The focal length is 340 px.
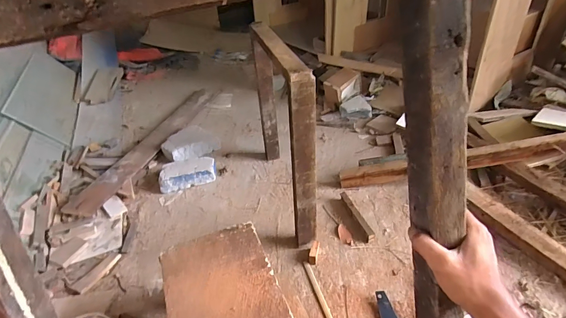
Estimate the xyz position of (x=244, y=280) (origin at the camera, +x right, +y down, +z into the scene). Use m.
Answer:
(-0.080, 0.255, 0.718)

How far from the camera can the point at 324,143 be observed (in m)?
1.48

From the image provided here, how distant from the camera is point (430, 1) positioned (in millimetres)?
280

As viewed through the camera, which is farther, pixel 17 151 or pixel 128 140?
pixel 128 140

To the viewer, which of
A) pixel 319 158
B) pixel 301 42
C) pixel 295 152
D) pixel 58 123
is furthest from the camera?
pixel 301 42

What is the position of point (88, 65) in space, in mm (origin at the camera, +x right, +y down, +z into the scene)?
(-1274, -615, 2240)

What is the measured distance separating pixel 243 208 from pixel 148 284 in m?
0.38

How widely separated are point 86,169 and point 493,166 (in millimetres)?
1573

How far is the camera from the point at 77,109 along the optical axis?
1.91 meters

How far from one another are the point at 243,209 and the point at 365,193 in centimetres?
43.4

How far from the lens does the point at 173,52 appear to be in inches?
100.18

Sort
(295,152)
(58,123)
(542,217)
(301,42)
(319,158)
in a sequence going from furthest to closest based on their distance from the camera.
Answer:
(301,42) > (58,123) > (319,158) > (542,217) > (295,152)

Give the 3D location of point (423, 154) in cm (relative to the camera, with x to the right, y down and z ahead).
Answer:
(14.3, -0.5, 34.8)

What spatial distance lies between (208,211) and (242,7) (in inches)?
80.59

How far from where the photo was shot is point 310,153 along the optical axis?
2.842 feet

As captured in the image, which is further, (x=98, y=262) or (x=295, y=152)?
(x=98, y=262)

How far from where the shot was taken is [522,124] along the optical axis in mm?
1247

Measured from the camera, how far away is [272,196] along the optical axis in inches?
48.84

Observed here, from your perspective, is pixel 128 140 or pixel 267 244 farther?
pixel 128 140

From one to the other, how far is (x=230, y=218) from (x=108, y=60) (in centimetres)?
170.5

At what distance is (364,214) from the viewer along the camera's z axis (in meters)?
1.12

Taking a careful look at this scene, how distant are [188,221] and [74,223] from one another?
388mm

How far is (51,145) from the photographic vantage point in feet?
4.99
